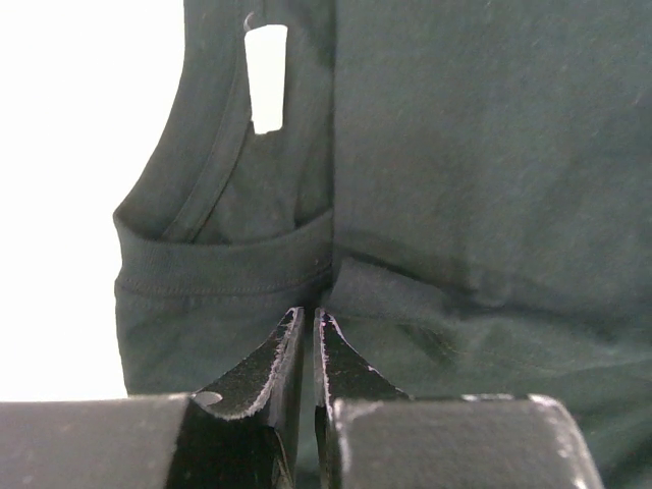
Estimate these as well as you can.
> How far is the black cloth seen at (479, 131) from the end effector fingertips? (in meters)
0.089
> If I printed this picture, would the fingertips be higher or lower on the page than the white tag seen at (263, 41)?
lower
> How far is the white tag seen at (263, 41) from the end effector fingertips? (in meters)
0.096
